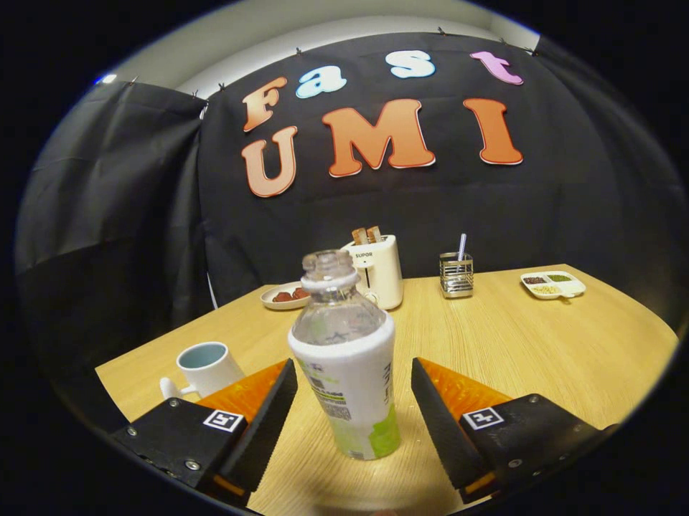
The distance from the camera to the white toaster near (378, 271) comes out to 0.46 metres.
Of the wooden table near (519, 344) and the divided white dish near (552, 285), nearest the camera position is the wooden table.
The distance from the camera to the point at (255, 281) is 0.97 metres.
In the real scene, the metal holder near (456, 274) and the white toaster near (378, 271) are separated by 0.18 metres, point to point.
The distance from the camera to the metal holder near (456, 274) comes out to 0.47 metres.
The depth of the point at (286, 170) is 0.82 metres.
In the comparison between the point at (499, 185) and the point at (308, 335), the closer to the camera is the point at (308, 335).
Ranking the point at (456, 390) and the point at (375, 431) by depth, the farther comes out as the point at (375, 431).
